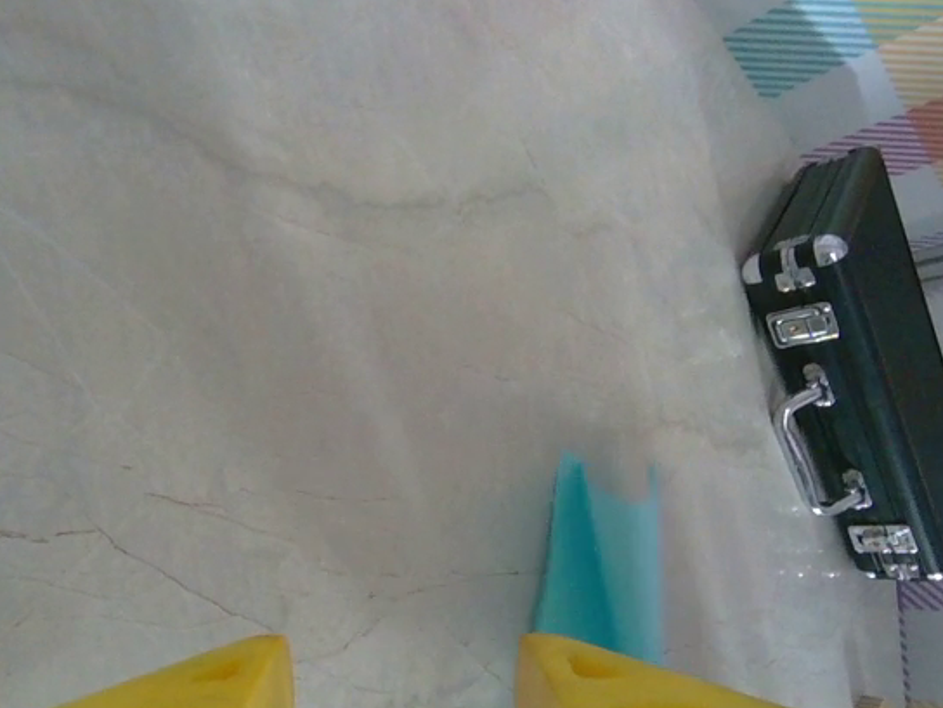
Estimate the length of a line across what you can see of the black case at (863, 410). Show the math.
Actual size: about 33.1 cm
Opposite edges: (794, 179), (914, 578)
Apparent size = sqrt((914 - 794)^2 + (578 - 179)^2) = 417 px
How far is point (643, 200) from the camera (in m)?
0.402
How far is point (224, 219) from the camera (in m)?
0.210
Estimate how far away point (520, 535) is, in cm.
28.4
